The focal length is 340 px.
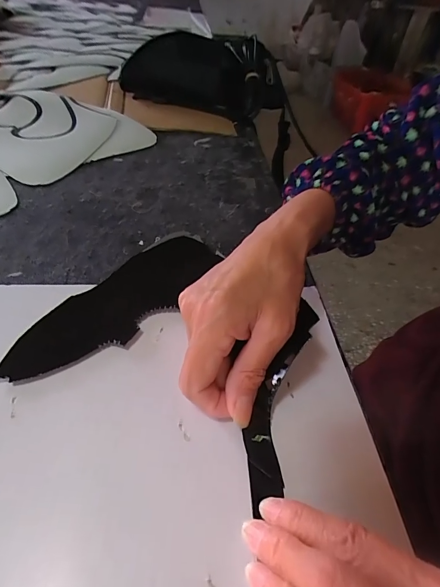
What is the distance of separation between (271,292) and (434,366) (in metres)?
0.244

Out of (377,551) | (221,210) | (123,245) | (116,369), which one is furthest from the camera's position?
(221,210)

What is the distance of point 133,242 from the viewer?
0.321 metres

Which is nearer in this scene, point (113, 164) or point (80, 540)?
point (80, 540)

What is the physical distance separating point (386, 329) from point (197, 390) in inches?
50.40

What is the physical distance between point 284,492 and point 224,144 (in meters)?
0.445

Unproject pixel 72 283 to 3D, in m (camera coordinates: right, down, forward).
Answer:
(-0.120, -0.008, 0.281)

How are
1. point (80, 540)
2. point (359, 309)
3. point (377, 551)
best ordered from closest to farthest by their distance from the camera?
point (377, 551) < point (80, 540) < point (359, 309)

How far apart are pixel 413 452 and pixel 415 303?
1.242 m

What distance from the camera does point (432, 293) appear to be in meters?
1.391

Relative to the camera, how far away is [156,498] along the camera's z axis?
0.190 metres

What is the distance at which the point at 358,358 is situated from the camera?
119.8 cm

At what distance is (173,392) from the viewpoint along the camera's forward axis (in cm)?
22.7

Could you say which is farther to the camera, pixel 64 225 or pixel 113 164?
pixel 113 164

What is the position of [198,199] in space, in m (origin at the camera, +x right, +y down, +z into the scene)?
(-0.024, -0.105, 0.385)

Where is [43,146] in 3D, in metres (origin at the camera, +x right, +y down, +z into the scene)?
(-0.224, -0.186, 0.438)

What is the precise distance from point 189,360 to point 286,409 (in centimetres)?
7.5

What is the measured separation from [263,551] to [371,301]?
53.13 inches

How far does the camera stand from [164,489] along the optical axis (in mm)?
192

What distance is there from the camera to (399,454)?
1.048 feet

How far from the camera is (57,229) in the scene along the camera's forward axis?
0.325 m

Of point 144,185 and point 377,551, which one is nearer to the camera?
point 377,551

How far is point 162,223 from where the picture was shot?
34.7 centimetres
